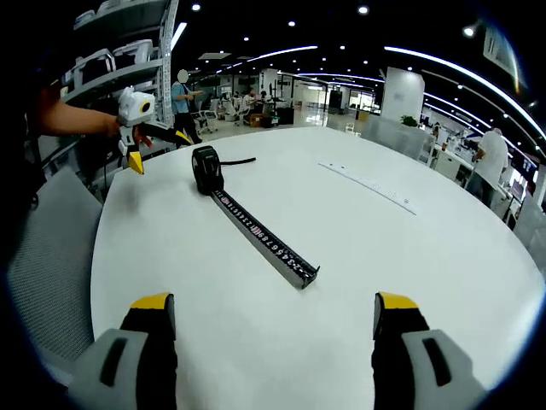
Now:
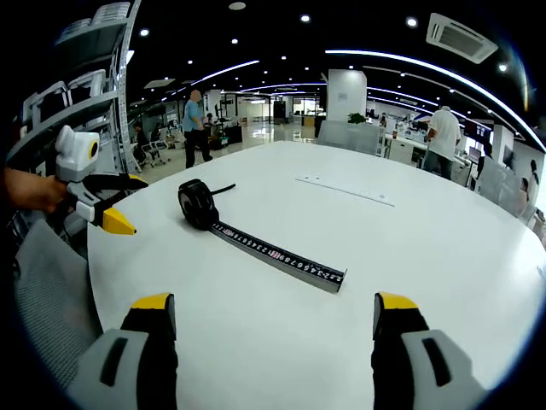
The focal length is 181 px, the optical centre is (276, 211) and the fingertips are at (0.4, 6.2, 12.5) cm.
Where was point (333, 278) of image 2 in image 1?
[302, 272]
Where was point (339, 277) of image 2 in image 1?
[310, 273]
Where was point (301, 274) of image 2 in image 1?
[272, 257]
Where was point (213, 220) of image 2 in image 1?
[217, 187]
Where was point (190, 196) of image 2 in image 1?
[198, 161]
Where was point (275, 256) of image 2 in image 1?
[255, 232]
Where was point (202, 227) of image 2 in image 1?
[204, 191]
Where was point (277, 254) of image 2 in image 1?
[258, 231]
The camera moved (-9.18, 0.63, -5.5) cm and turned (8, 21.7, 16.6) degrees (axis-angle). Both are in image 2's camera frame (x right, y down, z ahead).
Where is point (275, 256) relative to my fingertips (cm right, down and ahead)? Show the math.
In image 1: (255, 232)
Lens distortion: small
Corrected for the turn = (255, 232) rotated by (-8, -21.7, -16.6) degrees = (190, 279)
Parallax in x = 190 − 275 = -85 px
Pixels from centre = 190 − 276 = -86 px
Depth = (focal length × move right − pixels from centre × move ahead) ÷ parallax = (181 × (-9.18) − (-86) × (-5.5)) ÷ (-85) = (-1661.58 − 473) ÷ (-85) = -2134.58 ÷ (-85) = 25.1 cm
Right of the camera ≈ -0.2 cm
Down from the camera ≈ 6.4 cm
From the fingertips = (right, down, depth) − fingertips = (-0.2, 6.4, 25.1) − (0.4, 6.2, 12.5) = (-0.6, 0.2, 12.6) cm
Would closing now pinch that exact spot? no
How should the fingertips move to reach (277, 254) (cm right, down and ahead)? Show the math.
In image 1: (258, 231)
Lens distortion: small
Corrected for the turn = (258, 231) rotated by (-8, -21.7, -16.6) degrees = (193, 277)
Parallax in x = 193 − 277 = -84 px
Pixels from centre = 193 − 276 = -83 px
Depth = (focal length × move right − pixels from centre × move ahead) ÷ parallax = (181 × (-9.18) − (-83) × (-5.5)) ÷ (-84) = (-1661.58 − 456.5) ÷ (-84) = -2118.08 ÷ (-84) = 25.2 cm
Right of the camera ≈ 0.2 cm
Down from the camera ≈ 6.2 cm
From the fingertips = (right, down, depth) − fingertips = (0.2, 6.2, 25.2) − (0.4, 6.2, 12.5) = (-0.2, 0.0, 12.7) cm
Would closing now pinch that exact spot? no
